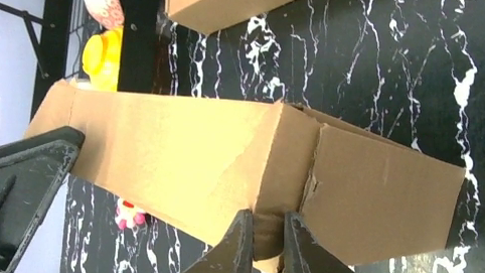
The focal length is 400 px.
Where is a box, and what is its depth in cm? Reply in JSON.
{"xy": [194, 160], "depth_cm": 18.3}
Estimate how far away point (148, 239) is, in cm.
54.8
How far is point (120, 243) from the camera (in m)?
0.599
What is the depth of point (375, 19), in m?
0.338
